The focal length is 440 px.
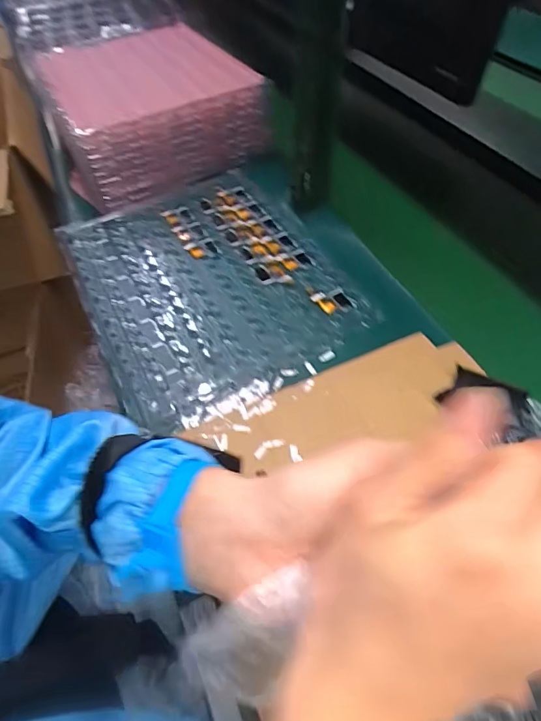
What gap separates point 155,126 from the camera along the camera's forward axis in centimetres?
63.2

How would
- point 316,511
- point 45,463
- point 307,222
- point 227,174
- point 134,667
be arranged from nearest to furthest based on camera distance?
point 316,511, point 45,463, point 134,667, point 307,222, point 227,174

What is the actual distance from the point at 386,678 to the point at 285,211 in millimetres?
598

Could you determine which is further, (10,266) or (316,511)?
(10,266)

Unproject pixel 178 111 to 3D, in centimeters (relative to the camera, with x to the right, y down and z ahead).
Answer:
(-13.4, -36.5, 64.8)

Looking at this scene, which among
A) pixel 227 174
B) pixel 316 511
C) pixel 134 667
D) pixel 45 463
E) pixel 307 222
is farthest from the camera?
pixel 227 174

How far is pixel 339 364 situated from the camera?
478mm

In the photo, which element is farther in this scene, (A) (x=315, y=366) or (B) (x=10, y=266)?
(B) (x=10, y=266)

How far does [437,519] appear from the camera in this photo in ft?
0.520

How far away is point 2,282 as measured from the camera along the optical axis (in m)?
0.801

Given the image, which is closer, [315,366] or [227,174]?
[315,366]

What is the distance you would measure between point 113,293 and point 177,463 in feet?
1.272

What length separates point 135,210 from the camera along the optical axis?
671mm

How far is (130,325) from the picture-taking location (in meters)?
0.529

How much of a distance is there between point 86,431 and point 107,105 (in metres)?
0.643

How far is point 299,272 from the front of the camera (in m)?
0.572

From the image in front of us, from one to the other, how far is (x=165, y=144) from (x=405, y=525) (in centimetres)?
64.6

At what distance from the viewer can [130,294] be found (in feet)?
1.848

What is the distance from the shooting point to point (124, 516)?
22.4 cm

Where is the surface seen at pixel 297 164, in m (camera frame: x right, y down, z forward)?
(0.038, -0.278, 0.629)

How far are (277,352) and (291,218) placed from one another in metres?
0.249

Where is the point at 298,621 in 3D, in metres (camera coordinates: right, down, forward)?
(0.012, 0.107, 0.181)

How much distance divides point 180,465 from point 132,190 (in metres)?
0.559
